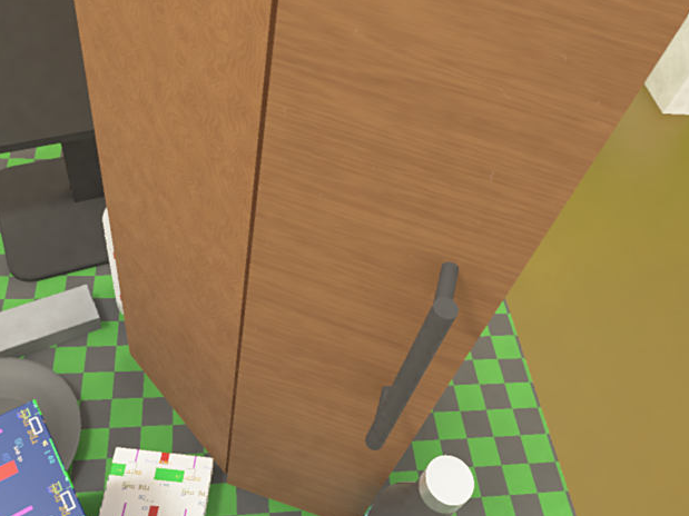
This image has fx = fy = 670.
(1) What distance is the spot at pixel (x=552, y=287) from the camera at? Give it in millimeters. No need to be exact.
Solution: 1652
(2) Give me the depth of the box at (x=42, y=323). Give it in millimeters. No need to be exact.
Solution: 657
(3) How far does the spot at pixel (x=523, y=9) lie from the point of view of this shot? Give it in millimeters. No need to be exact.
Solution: 207
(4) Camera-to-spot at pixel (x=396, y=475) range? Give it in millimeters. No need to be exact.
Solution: 654
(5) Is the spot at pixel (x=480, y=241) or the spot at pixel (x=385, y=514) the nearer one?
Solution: spot at pixel (x=480, y=241)
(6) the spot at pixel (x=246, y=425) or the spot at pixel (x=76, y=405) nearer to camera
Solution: spot at pixel (x=246, y=425)
